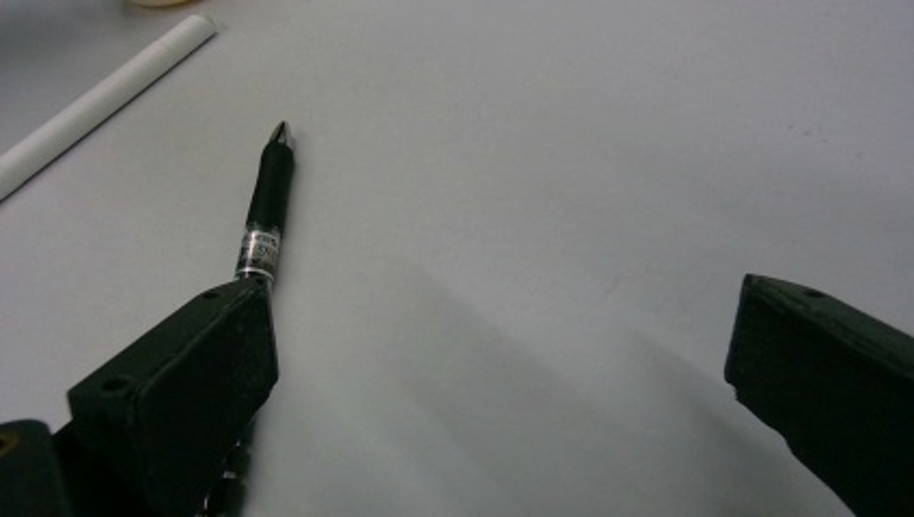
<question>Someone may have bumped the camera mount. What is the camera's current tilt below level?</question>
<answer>56°</answer>
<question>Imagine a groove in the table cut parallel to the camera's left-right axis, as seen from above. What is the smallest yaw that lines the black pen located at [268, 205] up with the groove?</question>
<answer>87°</answer>
